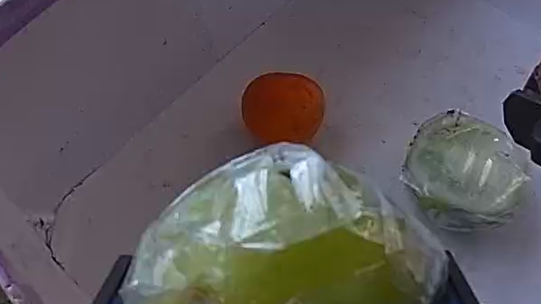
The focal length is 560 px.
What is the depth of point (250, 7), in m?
0.294
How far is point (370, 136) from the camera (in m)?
0.279
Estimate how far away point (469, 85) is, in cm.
30.5
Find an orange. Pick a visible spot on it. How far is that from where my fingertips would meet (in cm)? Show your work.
Where the fingertips would meet: pixel (286, 273), depth ~ 13.1 cm
Orange: pixel (281, 106), depth ~ 24.9 cm
Ahead = object depth - fingertip depth = 24.9 - 13.1 = 11.8 cm
Right of the fingertips ~ -0.2 cm
Down from the fingertips ~ -4.4 cm
Straight-line distance = sqrt(ahead**2 + right**2 + down**2) = sqrt(11.8**2 + (-0.2)**2 + (-4.4)**2) = 12.6 cm
